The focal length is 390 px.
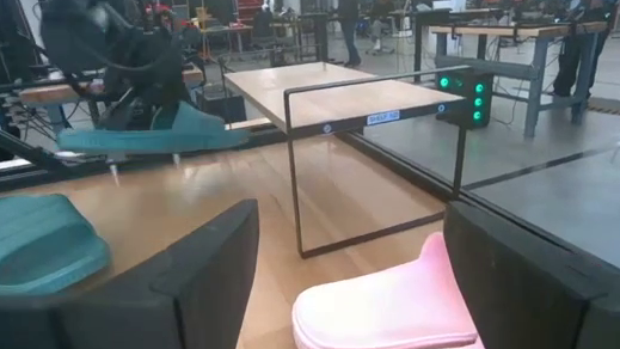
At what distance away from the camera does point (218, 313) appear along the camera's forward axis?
77mm

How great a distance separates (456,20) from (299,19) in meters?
1.488

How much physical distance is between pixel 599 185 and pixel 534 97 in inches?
39.58

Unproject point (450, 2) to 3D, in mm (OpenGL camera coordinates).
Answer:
(1370, 1663, -3698)

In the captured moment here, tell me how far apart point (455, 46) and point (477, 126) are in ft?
2.622

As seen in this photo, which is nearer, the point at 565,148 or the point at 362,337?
the point at 362,337

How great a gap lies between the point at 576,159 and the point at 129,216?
2.983 meters

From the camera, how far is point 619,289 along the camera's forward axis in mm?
61

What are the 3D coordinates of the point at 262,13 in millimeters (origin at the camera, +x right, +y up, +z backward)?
(-469, 1587, -3807)

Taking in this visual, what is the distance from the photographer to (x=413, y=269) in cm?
35.0

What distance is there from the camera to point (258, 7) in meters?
3.785

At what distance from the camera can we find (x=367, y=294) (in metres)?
0.327

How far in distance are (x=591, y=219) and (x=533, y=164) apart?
2.337 feet

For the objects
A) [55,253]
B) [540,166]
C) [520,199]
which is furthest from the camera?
[540,166]

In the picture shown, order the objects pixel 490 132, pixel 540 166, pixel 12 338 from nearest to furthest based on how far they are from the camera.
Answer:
pixel 12 338 → pixel 540 166 → pixel 490 132

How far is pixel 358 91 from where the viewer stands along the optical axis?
1.513 feet

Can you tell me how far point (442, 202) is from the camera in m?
0.512

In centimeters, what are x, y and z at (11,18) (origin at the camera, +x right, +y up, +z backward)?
(-141.5, 73.9, -183.0)

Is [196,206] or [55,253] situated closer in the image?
[55,253]

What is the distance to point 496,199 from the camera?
2.260m

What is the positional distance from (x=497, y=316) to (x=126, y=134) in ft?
1.575

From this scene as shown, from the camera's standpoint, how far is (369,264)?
0.407 meters

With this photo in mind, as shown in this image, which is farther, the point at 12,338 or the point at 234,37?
the point at 234,37
